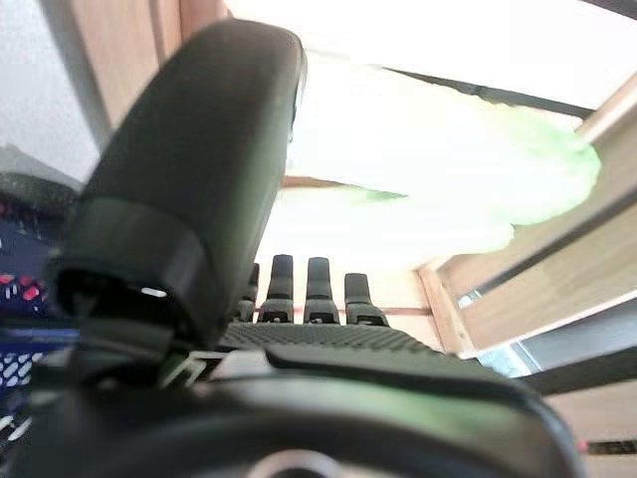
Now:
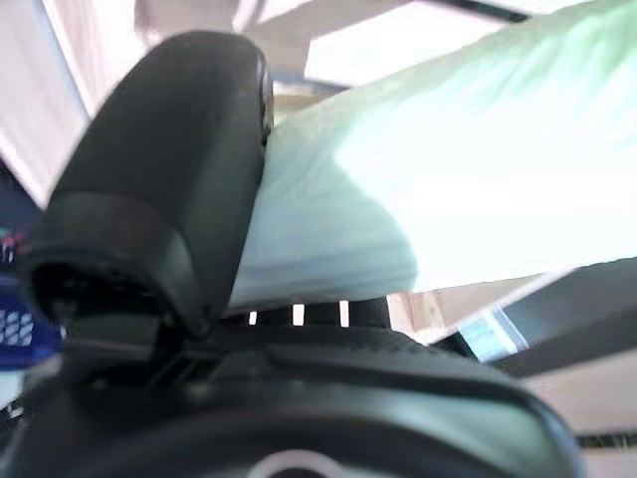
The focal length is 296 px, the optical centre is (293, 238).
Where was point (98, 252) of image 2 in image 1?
on the gripper
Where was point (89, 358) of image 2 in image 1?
on the gripper
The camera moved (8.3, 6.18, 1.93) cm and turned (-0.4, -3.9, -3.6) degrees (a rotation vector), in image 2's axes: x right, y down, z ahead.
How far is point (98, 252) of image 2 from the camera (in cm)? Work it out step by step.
Same point in image 1: it moves with the camera, so can't triangulate
Estimated depth ~ 4.9 cm
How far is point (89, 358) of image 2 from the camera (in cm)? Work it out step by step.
Same point in image 1: it moves with the camera, so can't triangulate
Estimated depth ~ 5.2 cm
